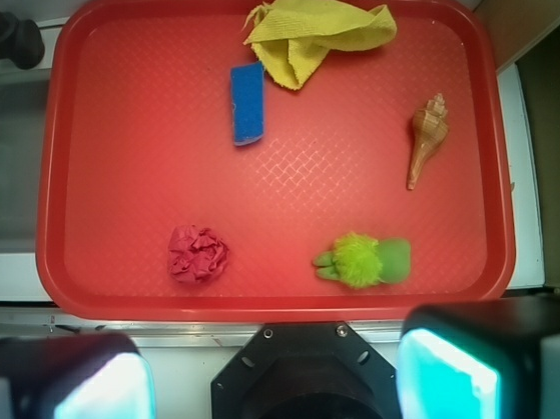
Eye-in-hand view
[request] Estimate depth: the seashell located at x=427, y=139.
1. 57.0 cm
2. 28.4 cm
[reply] 2.
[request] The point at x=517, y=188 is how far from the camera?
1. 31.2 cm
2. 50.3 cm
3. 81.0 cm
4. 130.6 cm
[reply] 1.
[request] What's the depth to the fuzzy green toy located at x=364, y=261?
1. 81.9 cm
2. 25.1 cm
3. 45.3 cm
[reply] 2.
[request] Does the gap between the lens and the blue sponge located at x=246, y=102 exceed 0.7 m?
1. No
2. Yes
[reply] 1.
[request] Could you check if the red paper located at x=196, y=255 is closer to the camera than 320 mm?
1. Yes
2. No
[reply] 1.
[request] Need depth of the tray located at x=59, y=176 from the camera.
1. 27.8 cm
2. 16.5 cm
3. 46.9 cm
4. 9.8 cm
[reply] 1.
